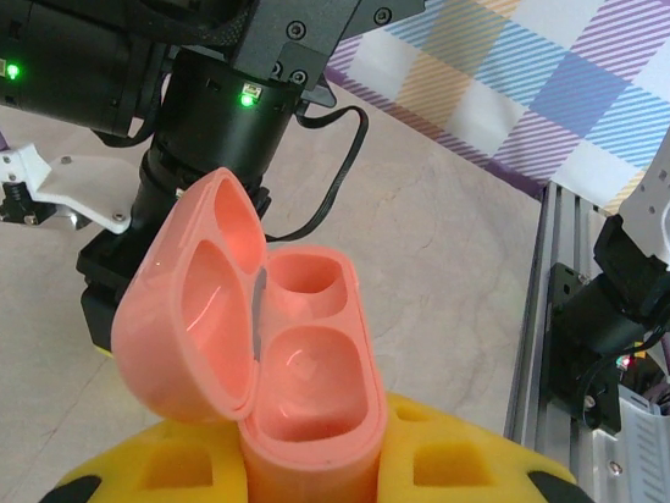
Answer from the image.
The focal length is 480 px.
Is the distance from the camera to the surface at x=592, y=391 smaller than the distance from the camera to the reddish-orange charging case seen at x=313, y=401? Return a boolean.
False
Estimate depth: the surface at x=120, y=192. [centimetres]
25.1 centimetres
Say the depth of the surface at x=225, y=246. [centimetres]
7.6 centimetres
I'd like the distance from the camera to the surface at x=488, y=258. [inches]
21.0 inches
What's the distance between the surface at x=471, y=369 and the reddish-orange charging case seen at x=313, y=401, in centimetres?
36.6 centimetres
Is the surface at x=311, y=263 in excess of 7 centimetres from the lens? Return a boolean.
True
